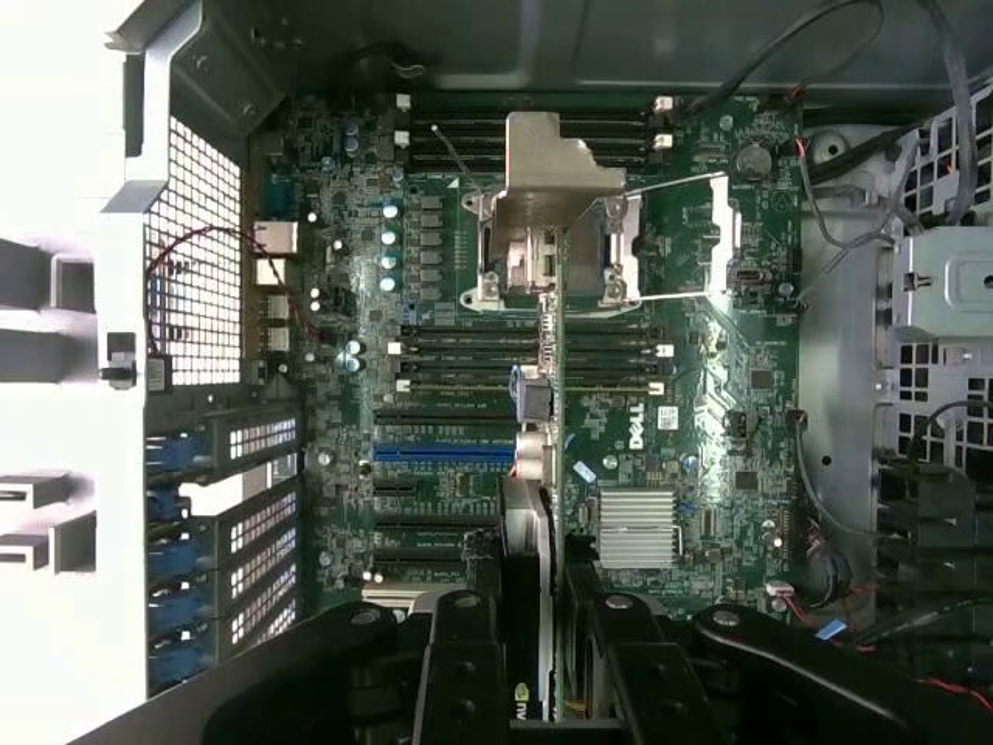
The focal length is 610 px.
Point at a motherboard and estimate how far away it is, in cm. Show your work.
Position in the image: (629, 326)
Edge pixels: (261, 350), (797, 357)
Size in the image = sqrt((797 - 261)**2 + (357 - 350)**2) = 536 px
Real size ~ 30.2 cm
Distance from the camera = focal length * real size / size in the image = 610 * 30.2 / 536 = 34.4 cm
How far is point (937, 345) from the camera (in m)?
0.327
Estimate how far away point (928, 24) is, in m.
0.276
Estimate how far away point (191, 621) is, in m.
0.243
